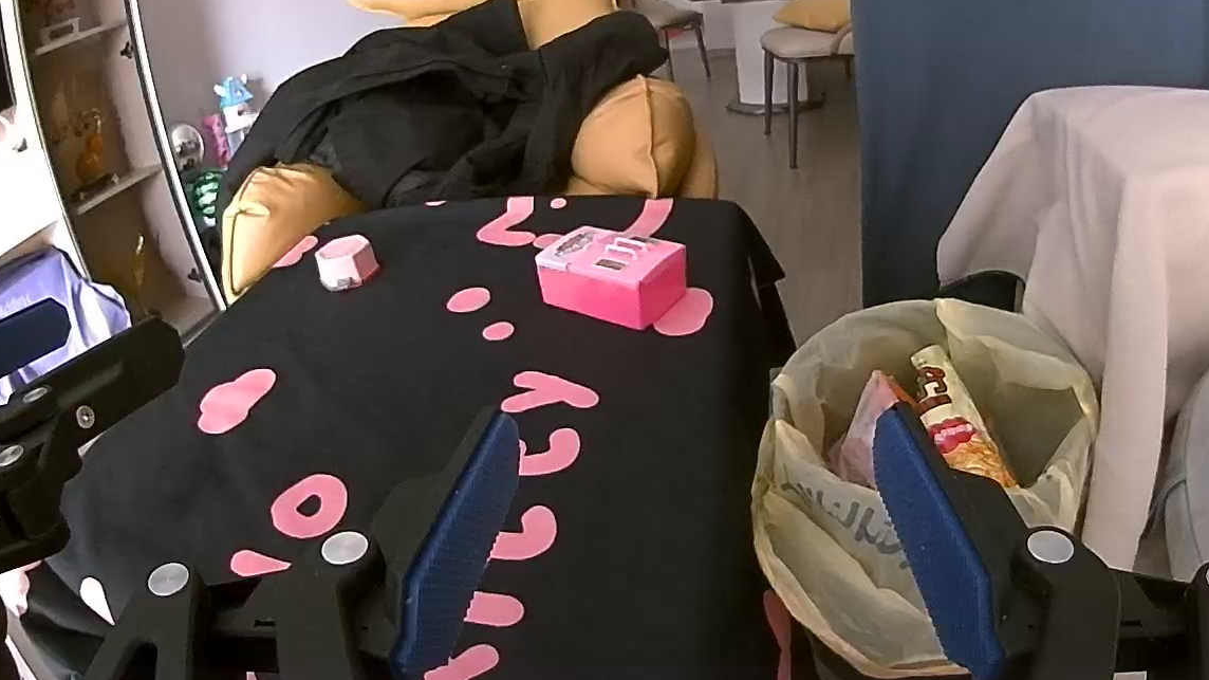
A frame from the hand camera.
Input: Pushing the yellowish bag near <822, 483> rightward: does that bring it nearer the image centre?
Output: no
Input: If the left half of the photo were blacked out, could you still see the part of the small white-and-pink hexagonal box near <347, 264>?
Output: no
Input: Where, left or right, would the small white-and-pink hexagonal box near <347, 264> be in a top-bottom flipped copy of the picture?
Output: left
